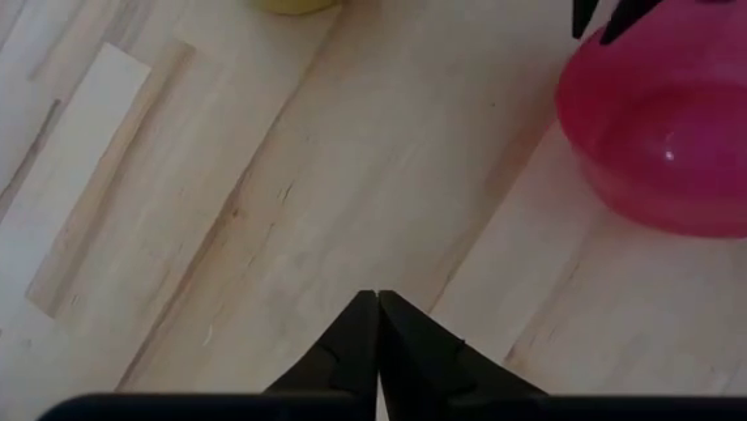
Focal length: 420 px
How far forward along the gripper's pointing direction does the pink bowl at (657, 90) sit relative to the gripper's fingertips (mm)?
About 135 mm along the axis.
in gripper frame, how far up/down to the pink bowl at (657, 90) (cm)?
The gripper should go 5.4 cm up.
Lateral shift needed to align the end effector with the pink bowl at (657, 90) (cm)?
Looks like 15.3 cm to the right.
